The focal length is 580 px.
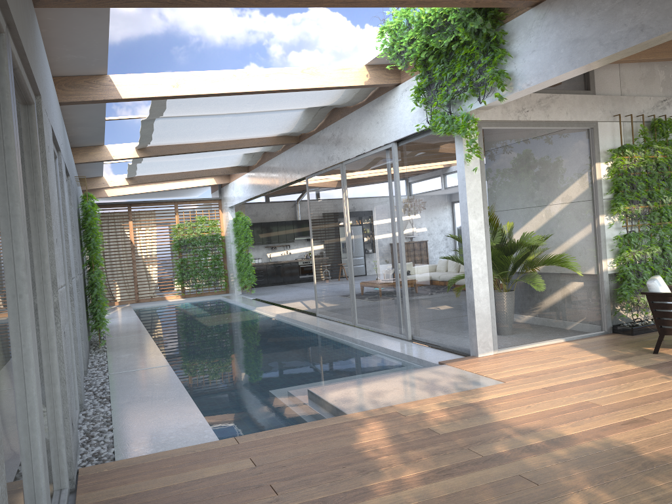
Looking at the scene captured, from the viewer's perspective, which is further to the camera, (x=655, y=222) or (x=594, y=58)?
(x=655, y=222)

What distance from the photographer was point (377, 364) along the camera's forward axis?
6944mm

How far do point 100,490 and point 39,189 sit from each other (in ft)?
6.20

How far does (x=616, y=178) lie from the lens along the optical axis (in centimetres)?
719

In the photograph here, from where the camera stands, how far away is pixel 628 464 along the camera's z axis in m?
3.37

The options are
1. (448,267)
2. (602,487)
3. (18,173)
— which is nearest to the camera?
(18,173)

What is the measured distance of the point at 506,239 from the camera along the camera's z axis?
674cm

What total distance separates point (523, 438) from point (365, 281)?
17.6ft

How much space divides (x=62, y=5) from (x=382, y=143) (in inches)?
199

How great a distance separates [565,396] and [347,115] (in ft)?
19.4

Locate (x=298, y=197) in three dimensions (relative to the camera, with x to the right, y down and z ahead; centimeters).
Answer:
(-140, -201, 2163)

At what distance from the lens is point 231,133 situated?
10.0 metres

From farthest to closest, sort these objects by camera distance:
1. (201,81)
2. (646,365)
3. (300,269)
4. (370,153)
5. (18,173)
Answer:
(300,269)
(370,153)
(201,81)
(646,365)
(18,173)

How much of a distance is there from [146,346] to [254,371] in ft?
9.58

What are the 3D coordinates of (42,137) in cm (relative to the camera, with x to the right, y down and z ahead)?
(-183, -72, 364)

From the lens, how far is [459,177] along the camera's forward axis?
6587mm

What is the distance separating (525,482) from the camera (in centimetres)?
325

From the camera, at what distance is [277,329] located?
10.5 metres

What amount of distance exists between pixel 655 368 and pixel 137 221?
15717 millimetres

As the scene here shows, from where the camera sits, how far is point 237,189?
1679 centimetres

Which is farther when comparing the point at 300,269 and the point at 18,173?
the point at 300,269

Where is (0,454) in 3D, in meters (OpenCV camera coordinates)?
(-0.81, 0.49, 1.40)
